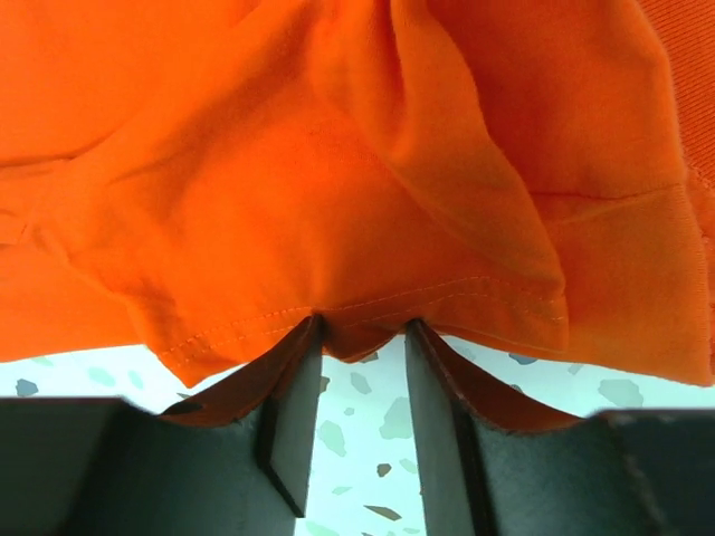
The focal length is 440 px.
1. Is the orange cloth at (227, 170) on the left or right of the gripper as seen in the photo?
Left.
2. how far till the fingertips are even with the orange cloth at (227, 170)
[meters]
0.031 meters.
